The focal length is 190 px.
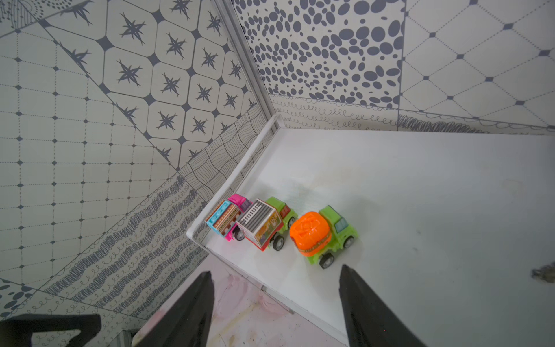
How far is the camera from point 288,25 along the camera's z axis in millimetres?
405

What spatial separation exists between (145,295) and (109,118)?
0.484 metres

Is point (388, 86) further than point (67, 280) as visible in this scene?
No

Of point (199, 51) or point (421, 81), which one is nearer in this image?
point (421, 81)

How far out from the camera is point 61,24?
0.328 meters

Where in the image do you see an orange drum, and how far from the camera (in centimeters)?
[322, 237], 14.2 centimeters

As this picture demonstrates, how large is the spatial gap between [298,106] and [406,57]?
28.8 cm

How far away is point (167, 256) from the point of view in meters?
0.585

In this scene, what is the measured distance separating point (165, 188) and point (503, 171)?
1.981 ft

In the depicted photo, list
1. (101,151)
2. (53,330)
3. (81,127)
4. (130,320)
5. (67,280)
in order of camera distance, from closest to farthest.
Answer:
(53,330) → (81,127) → (101,151) → (67,280) → (130,320)

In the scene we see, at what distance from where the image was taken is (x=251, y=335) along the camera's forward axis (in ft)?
1.446

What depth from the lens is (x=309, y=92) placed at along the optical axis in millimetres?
485

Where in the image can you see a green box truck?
[264,224]

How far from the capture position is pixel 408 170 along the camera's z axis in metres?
0.187

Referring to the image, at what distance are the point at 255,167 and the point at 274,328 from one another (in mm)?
371

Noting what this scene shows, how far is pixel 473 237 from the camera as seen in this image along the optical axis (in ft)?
0.447

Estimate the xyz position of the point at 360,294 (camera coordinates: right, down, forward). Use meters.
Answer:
(0.033, 0.045, 0.075)

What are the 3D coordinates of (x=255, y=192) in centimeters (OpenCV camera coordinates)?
(-2.5, 2.7, 24.5)

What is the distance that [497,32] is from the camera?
0.219 metres
